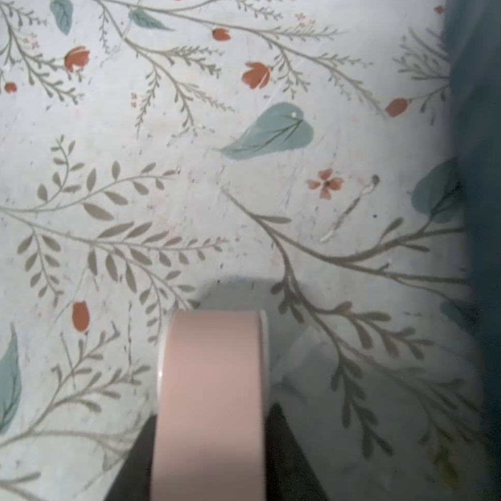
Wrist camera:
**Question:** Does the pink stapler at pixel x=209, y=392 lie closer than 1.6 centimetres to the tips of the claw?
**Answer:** No.

